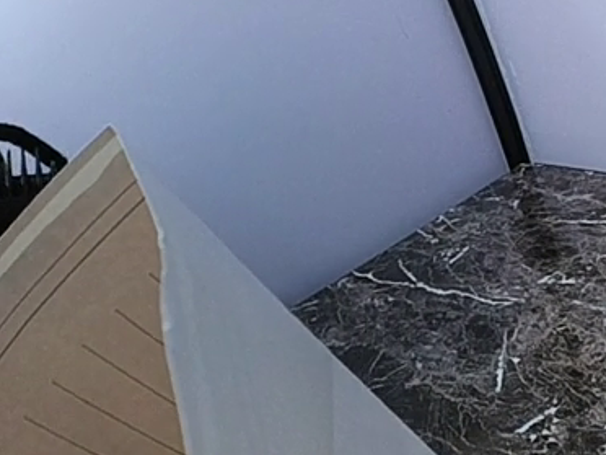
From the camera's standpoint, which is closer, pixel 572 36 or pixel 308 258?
pixel 572 36

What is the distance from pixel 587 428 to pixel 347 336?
32.0 centimetres

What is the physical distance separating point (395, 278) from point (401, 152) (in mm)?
225

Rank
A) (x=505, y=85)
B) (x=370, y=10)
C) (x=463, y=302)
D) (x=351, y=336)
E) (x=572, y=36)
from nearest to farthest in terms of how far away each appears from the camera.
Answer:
(x=463, y=302) → (x=351, y=336) → (x=572, y=36) → (x=370, y=10) → (x=505, y=85)

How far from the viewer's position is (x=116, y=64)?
681mm

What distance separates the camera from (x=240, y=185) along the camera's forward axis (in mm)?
764

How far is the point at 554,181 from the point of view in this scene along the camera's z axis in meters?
0.757

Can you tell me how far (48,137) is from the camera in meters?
0.664

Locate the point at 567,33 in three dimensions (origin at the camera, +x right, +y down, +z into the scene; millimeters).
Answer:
(363, -271, 683)

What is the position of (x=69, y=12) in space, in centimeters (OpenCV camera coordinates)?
(-30.3, -27.9, 64.7)

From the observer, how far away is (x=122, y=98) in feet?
2.270

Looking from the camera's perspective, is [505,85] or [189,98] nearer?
[189,98]

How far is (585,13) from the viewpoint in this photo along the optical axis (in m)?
0.636

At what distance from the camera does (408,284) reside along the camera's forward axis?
2.247ft

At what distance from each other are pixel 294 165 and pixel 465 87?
0.325 meters

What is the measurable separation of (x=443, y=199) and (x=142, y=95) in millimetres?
494

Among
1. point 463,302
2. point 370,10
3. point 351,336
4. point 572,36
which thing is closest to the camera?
point 463,302

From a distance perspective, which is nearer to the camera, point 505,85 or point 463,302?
point 463,302

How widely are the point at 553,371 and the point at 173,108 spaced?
1.815 feet

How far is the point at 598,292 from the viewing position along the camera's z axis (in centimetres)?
49.6

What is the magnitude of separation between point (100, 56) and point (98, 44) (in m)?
0.015

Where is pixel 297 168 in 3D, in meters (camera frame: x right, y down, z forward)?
(-0.008, -0.083, 0.791)

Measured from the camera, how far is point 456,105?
0.873 metres
